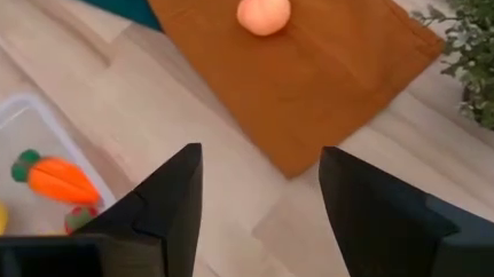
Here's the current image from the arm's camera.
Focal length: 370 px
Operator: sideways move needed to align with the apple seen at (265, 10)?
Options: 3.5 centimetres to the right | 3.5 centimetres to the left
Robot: 3.5 centimetres to the right
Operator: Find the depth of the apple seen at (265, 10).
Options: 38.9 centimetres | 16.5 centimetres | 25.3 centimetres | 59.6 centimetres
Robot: 38.9 centimetres
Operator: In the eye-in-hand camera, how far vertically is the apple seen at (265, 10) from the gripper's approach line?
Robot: 0.4 centimetres up
